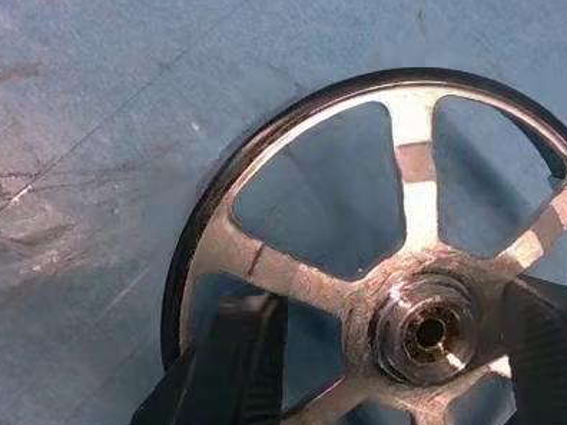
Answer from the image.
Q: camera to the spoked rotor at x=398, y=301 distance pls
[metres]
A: 0.093 metres
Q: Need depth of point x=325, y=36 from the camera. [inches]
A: 5.2 inches
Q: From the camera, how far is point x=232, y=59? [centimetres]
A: 12.5 centimetres
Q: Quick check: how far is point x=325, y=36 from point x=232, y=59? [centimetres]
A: 2.3 centimetres
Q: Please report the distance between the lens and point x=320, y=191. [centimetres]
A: 12.2 centimetres
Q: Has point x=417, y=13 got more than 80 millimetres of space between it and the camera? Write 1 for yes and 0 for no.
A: 1
